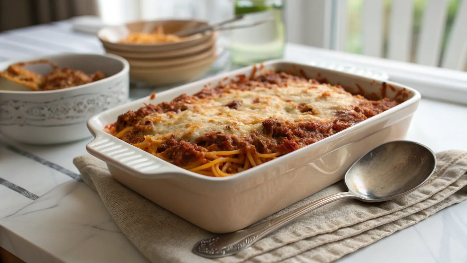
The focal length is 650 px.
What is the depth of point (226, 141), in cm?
59.8
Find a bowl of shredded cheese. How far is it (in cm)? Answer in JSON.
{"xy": [162, 50], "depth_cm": 87.1}
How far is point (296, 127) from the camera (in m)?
0.626
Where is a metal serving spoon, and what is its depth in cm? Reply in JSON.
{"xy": [361, 183], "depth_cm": 62.9}
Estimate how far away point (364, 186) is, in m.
0.627
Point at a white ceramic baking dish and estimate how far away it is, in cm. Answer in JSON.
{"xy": [259, 179], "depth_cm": 54.6}
